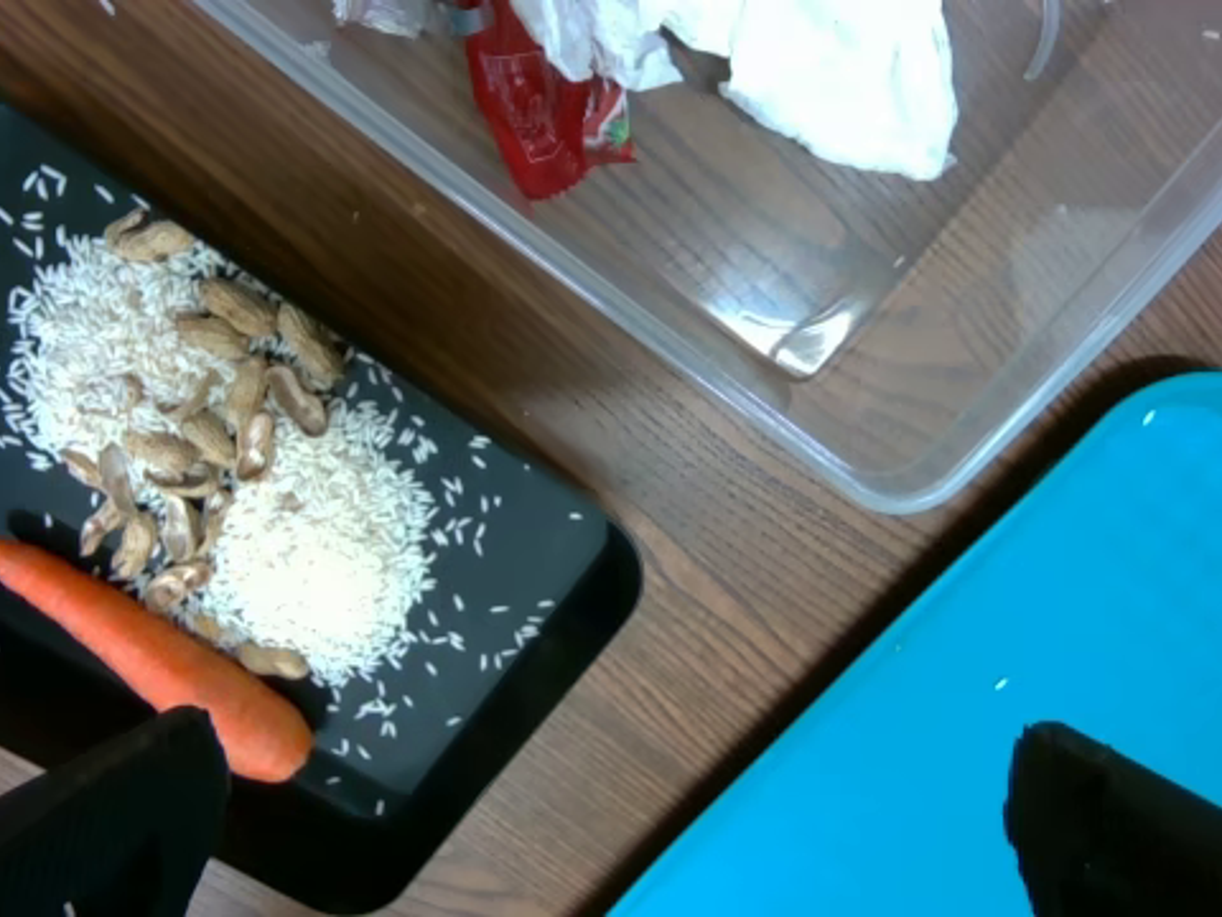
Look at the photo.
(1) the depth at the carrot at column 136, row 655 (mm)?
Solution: The depth is 291 millimetres.
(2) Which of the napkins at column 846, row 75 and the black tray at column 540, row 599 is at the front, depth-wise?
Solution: The napkins sits closer.
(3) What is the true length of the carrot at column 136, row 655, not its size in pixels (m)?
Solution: Around 0.130 metres long.
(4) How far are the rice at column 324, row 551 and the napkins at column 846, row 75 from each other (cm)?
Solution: 23.6 centimetres
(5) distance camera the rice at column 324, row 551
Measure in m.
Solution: Approximately 0.298 metres.
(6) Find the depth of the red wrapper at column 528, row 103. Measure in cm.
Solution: About 23.3 centimetres.
